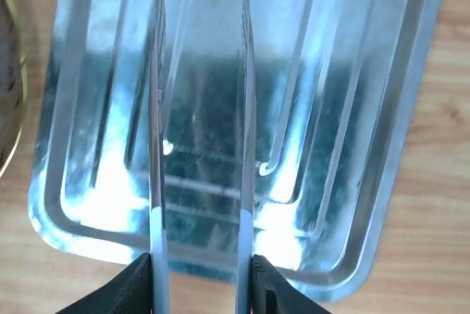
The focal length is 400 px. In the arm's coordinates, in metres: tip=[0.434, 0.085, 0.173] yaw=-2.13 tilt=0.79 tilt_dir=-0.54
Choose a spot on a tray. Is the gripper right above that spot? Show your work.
Tray: at (342, 43)
Spot straight below the gripper: (217, 223)
Gap right in the picture ≈ 0.090 m
Gap up in the picture ≈ 0.129 m
Picture right, in the arm's axes = (cos(yaw), sin(yaw)) = (cos(-2.13), sin(-2.13)) = (-0.531, -0.848)
Picture up, in the arm's axes = (-sin(yaw), cos(yaw)) = (0.848, -0.531)
Move = gap right × picture right + gap up × picture up = 0.090 × (-0.531, -0.848) + 0.129 × (0.848, -0.531) = (0.062, -0.145) m
Target = tip + move = (0.434, 0.085) + (0.062, -0.145) = (0.496, -0.060) m
Length of the move = √(0.062² + (-0.145)²) = 0.158 m
Lined up (within 0.02 m)? 0.158 ≥ 0.02, so no
